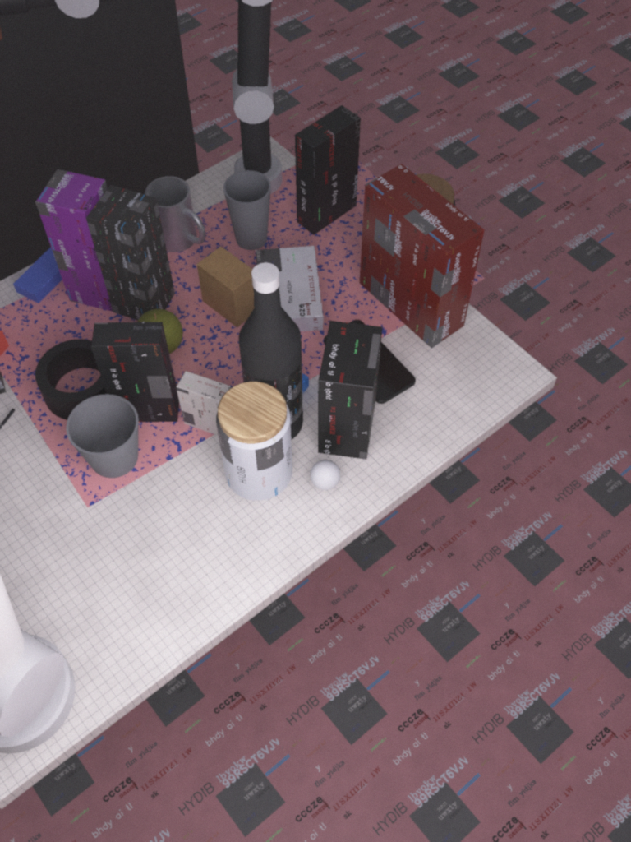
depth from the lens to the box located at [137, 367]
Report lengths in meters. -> 1.16 meters
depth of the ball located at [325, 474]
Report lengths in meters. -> 1.18 meters
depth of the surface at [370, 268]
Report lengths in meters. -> 1.35 meters
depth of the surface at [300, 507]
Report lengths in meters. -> 1.20 meters
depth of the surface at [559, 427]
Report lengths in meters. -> 2.02 meters
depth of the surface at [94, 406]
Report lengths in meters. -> 1.20 meters
